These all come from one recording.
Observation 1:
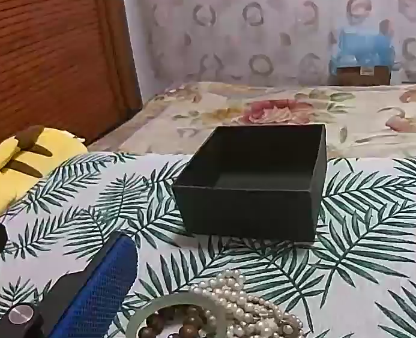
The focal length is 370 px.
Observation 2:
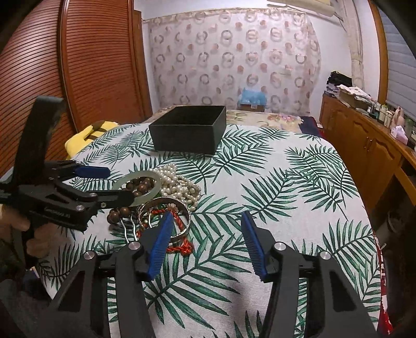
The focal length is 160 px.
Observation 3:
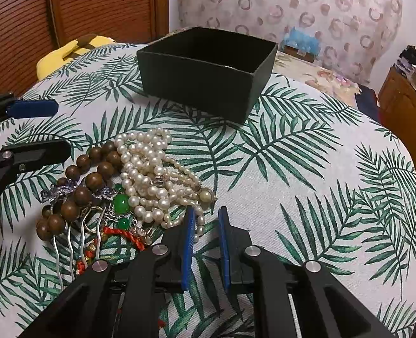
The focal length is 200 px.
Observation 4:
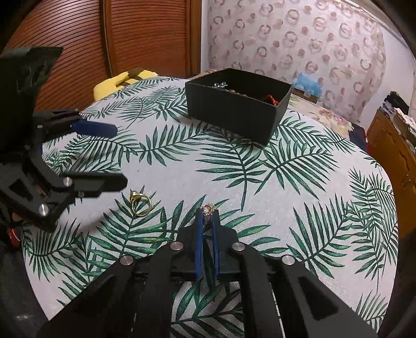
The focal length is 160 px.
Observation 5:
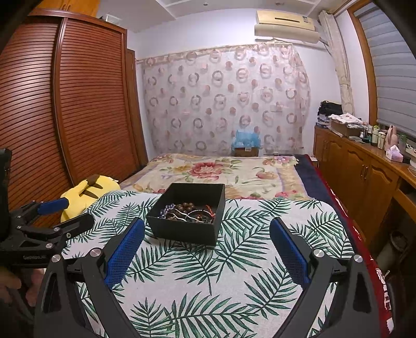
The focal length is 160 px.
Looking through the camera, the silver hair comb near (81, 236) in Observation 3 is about 0.11 metres away.
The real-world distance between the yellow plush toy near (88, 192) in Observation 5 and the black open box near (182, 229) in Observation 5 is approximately 0.66 metres.
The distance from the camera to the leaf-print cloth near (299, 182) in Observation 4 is 0.15 metres.
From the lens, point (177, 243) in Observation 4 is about 0.08 metres away.
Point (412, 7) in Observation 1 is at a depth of 1.73 metres.
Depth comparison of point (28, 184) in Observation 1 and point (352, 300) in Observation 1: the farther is point (28, 184) in Observation 1.
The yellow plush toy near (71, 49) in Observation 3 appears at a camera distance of 0.48 metres.
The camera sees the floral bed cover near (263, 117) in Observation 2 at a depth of 1.24 metres.
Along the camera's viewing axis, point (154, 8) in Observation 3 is 0.97 metres out.
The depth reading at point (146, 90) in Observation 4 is 0.33 metres.
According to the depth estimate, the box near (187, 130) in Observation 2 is 0.27 metres from the camera.
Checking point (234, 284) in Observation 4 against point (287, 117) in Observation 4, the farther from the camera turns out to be point (287, 117) in Observation 4.
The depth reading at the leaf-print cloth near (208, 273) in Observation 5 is 0.22 metres.
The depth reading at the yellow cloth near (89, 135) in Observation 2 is 0.63 metres.
